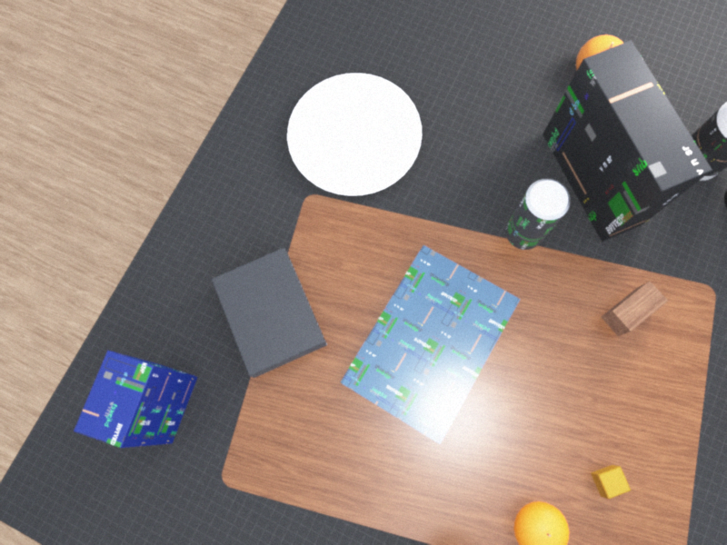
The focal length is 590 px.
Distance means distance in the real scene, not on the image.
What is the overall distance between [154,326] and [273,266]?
0.625ft

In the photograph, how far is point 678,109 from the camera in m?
0.88

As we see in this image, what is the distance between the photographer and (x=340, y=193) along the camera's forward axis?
0.85 metres

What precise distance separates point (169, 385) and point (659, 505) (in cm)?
62.7

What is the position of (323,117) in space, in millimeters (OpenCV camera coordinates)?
(-60, -234, 895)

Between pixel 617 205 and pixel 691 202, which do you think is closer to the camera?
pixel 617 205

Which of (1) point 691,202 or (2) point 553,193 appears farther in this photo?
(1) point 691,202

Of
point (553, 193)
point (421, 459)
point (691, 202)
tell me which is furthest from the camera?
point (691, 202)

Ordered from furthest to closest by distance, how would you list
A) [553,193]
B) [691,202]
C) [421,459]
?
1. [691,202]
2. [421,459]
3. [553,193]

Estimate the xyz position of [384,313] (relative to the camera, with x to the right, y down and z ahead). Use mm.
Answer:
(29, 56, 803)

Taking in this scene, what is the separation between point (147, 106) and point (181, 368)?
1428 mm

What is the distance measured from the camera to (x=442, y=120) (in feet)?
2.92

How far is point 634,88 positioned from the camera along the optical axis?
26.98 inches

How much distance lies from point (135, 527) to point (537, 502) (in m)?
0.51

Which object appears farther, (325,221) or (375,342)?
(325,221)

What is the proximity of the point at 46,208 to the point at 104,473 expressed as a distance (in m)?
1.38

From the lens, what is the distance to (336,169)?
872mm

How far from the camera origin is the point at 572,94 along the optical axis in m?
0.75

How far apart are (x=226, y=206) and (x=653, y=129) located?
568 mm

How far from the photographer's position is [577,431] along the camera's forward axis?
2.537 ft

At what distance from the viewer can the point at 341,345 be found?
2.664 feet

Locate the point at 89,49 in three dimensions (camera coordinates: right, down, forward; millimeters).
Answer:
(-941, -766, 2039)

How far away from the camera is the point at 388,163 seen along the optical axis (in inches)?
34.13
